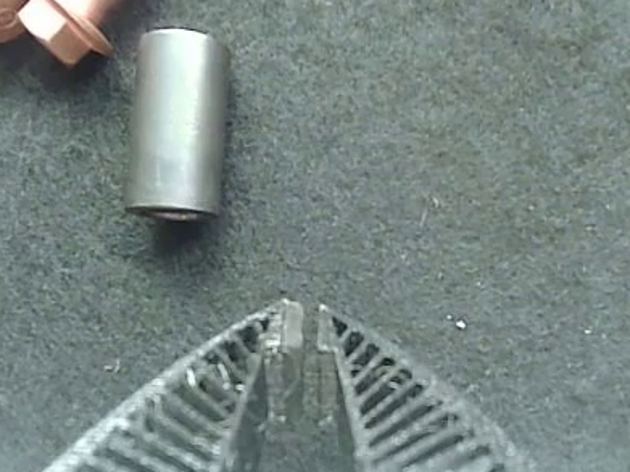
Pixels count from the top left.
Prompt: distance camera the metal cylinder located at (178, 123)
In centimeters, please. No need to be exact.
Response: About 14 centimeters

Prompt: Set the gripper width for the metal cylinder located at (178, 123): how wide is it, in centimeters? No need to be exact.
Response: About 2 centimeters

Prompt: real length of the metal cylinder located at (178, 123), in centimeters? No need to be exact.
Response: About 4 centimeters

